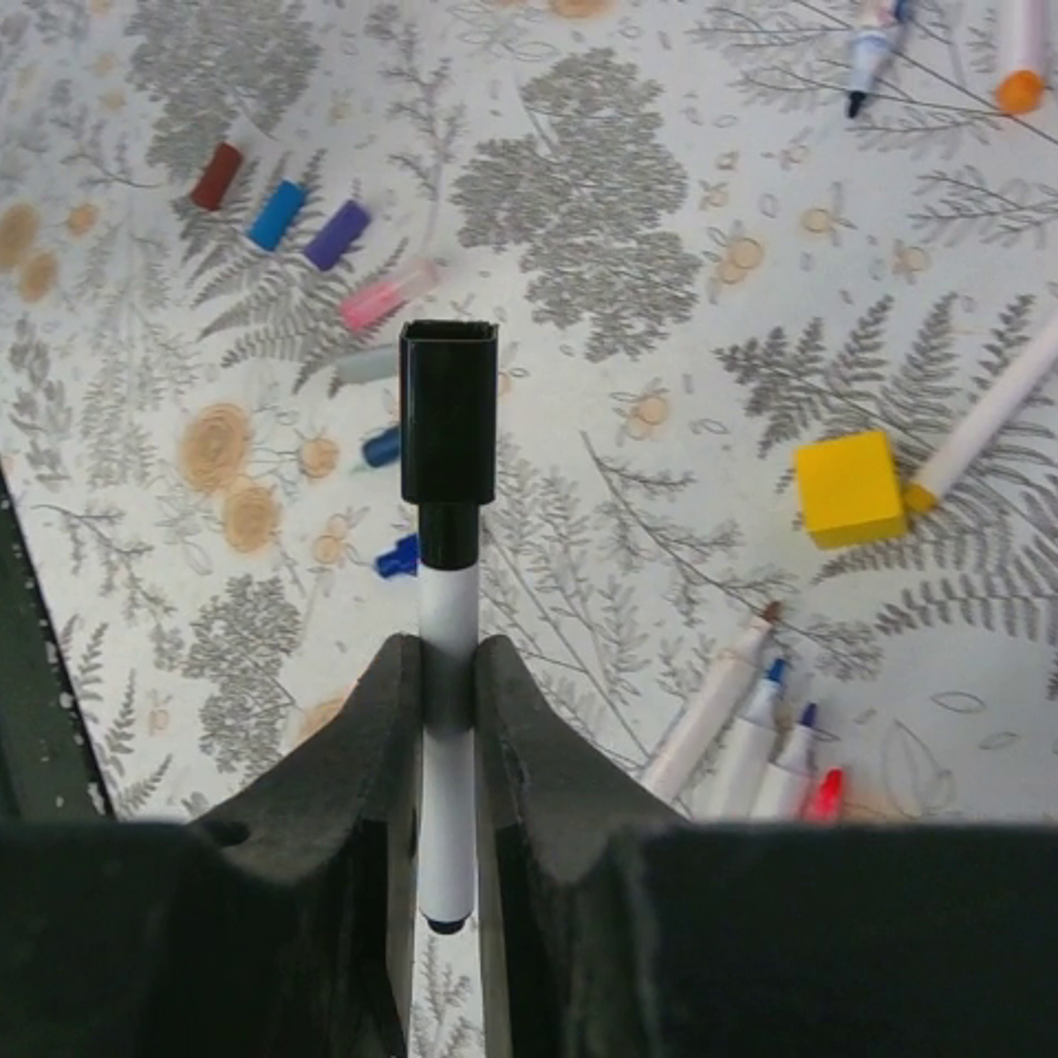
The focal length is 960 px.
camera depth of the yellow cube: 26.2 centimetres
width (the yellow cube): 2.5 centimetres
